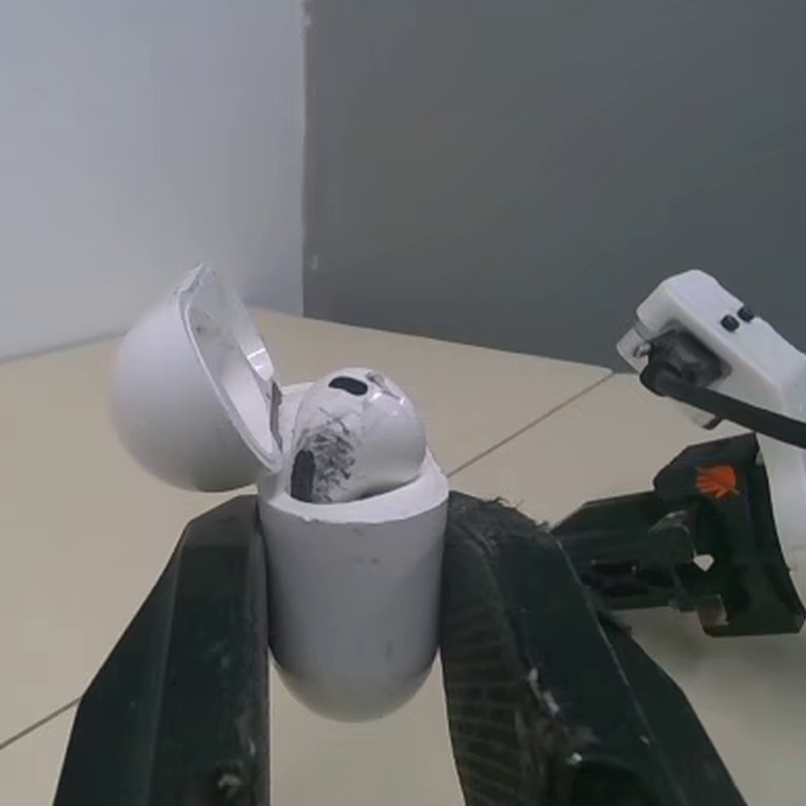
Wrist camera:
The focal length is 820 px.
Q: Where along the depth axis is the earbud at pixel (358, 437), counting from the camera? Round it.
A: 8 cm
